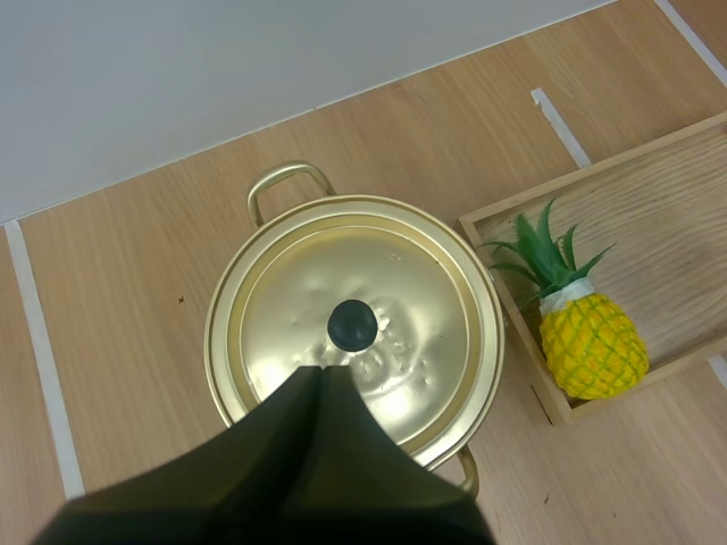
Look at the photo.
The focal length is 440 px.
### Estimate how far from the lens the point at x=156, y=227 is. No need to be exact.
14 inches

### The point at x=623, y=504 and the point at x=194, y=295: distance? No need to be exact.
13 inches

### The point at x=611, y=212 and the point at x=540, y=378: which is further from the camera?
the point at x=611, y=212

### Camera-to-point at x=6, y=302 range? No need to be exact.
13 inches

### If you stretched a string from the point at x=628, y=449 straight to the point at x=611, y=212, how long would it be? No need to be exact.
7 inches

